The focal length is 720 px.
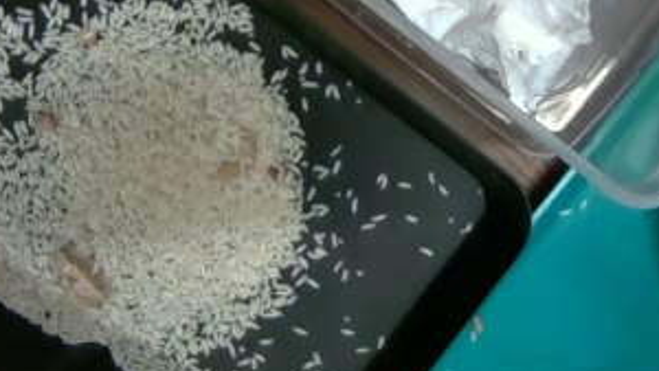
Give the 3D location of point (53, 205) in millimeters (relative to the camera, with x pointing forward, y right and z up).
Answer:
(333, -115, -8)

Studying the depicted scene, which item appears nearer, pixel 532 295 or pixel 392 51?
pixel 392 51

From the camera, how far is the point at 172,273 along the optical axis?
339 millimetres

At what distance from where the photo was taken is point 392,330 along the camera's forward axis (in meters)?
0.349

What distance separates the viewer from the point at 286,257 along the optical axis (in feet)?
1.115

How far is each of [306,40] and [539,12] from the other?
4.08 inches

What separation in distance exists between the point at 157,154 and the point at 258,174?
1.70 inches

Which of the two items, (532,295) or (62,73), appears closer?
(62,73)

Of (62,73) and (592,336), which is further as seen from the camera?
(592,336)

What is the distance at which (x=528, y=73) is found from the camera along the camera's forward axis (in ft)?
0.983

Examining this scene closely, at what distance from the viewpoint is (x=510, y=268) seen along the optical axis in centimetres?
34.2

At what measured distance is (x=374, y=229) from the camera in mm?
339

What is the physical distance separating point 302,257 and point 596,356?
157mm

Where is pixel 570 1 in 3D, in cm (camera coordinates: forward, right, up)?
(29.8, 10.6, 8.1)

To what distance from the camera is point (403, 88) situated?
1.071ft

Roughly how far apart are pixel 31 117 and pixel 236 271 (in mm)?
107

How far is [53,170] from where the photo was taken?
330 mm

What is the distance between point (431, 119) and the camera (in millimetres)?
330

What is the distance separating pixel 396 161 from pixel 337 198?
0.032 m

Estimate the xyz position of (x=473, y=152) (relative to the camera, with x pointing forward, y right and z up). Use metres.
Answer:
(0.334, 0.069, 0.015)

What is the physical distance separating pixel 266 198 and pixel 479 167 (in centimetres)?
9.9
